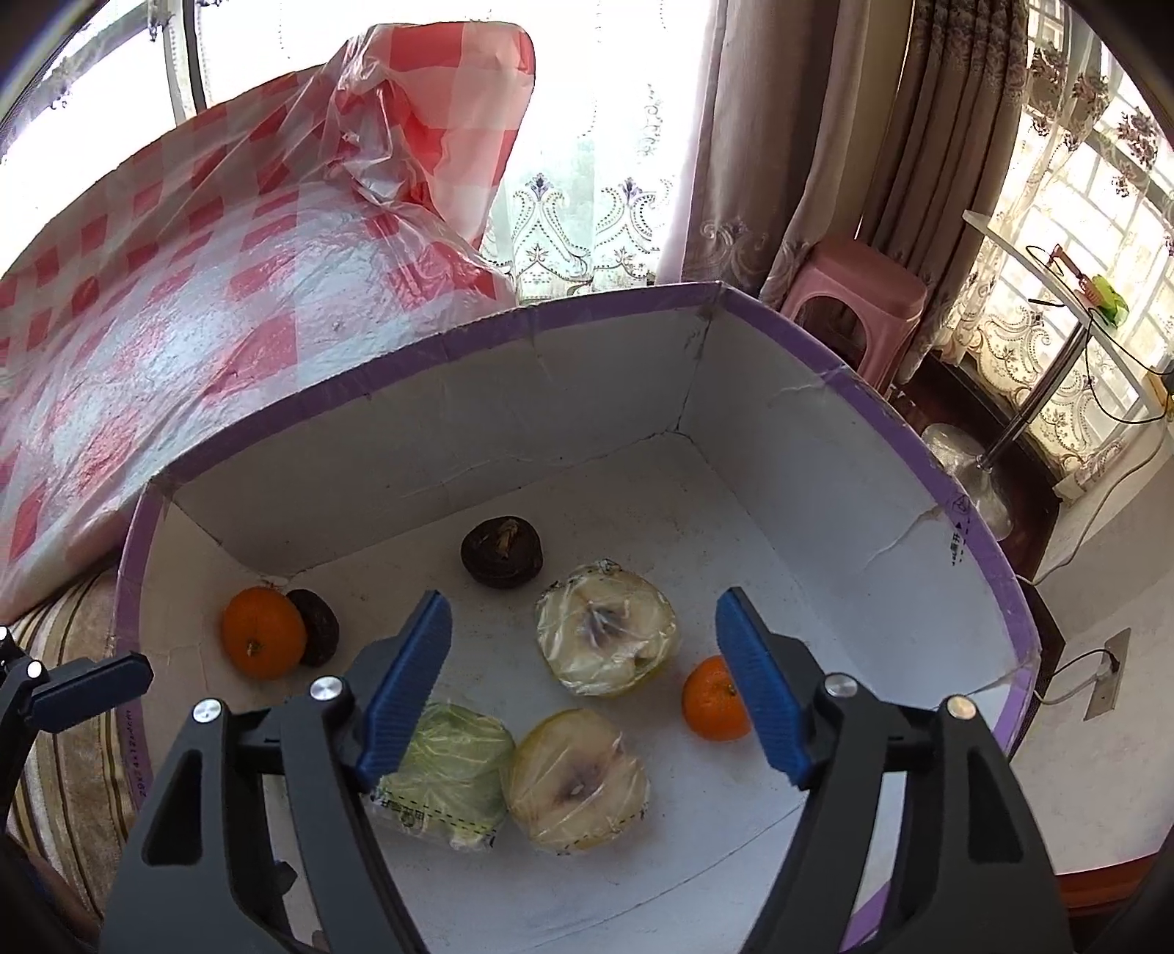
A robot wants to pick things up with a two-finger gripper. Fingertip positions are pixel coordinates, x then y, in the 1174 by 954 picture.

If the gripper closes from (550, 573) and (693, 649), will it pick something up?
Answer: Yes

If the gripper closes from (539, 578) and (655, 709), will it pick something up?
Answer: Yes

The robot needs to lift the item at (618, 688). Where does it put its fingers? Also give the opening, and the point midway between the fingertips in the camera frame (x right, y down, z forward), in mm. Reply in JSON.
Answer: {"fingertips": [[517, 614], [690, 659]], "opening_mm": 88, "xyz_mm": [9, 75, 210]}

